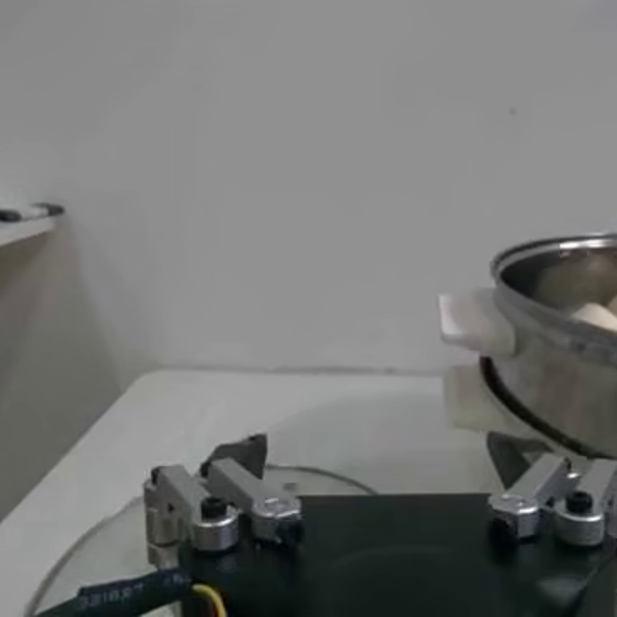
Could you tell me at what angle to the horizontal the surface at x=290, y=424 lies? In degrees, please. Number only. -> 0
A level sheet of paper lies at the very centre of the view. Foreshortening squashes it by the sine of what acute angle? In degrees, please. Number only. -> 20
